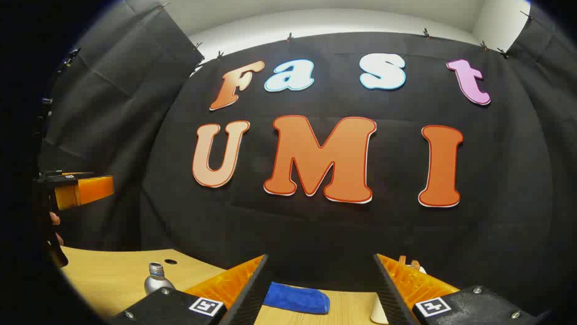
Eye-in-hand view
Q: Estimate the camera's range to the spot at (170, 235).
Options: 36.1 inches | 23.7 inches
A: 36.1 inches
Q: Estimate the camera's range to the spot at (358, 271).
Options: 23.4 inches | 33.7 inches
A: 23.4 inches
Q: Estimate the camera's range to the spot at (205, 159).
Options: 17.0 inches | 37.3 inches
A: 37.3 inches
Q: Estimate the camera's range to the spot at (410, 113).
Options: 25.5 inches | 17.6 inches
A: 25.5 inches
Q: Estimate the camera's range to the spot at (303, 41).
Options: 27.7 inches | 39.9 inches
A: 39.9 inches
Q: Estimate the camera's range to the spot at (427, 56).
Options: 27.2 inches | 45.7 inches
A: 27.2 inches
